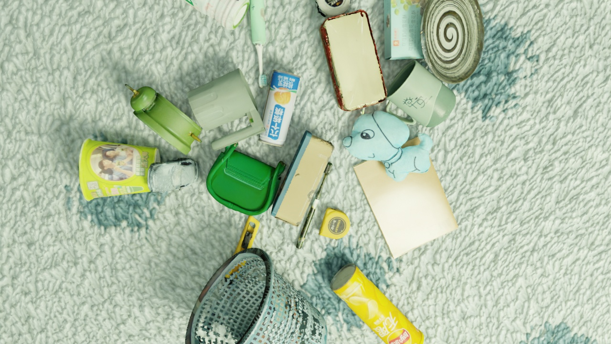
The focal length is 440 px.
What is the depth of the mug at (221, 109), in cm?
78.9
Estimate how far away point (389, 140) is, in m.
0.81
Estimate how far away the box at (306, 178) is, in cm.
82.1
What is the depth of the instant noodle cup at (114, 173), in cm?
79.6
